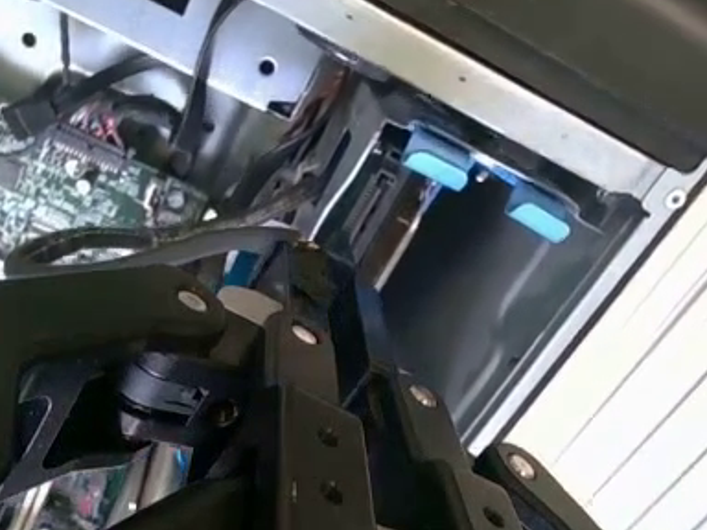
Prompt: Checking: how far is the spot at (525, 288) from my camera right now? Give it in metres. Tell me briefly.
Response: From the lens, the spot at (525, 288) is about 0.235 metres away.

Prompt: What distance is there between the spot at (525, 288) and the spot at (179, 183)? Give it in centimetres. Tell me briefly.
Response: Measured in 3D, the distance from the spot at (525, 288) to the spot at (179, 183) is 16.4 centimetres.

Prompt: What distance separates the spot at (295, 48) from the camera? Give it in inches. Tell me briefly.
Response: Measured from the camera, the spot at (295, 48) is 9.0 inches away.

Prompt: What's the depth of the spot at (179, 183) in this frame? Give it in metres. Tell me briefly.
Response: The range from the camera to the spot at (179, 183) is 0.323 metres.

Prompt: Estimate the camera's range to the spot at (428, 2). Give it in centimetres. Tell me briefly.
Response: From where the picture was taken, the spot at (428, 2) is about 15.9 centimetres away.

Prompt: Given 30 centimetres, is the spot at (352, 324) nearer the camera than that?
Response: yes

